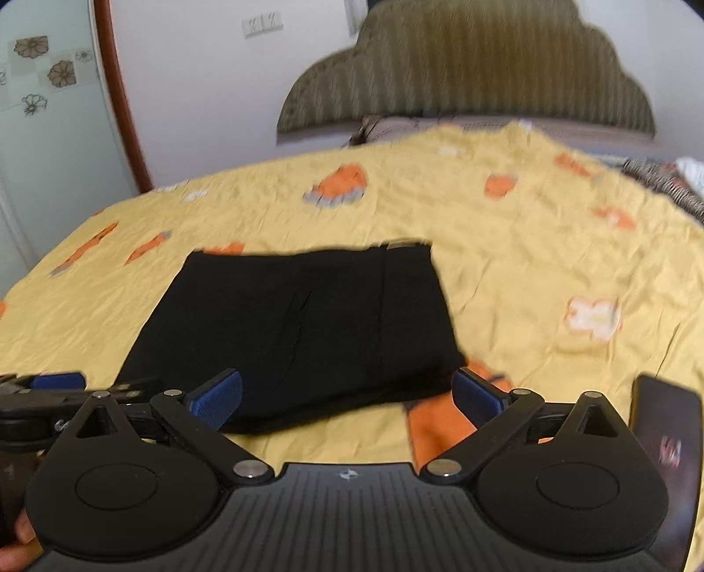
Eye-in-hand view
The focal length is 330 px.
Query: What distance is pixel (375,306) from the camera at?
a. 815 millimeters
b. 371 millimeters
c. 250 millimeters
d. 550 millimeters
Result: c
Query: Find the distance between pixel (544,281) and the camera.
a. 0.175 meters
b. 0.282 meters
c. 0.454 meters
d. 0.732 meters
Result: b
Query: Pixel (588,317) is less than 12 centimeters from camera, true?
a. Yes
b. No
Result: b
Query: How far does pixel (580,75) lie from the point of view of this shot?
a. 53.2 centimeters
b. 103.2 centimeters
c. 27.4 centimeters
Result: b
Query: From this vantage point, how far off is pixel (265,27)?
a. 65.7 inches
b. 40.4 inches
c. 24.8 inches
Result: b
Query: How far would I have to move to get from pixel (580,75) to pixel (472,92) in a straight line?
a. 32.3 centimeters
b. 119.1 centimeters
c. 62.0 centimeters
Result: c
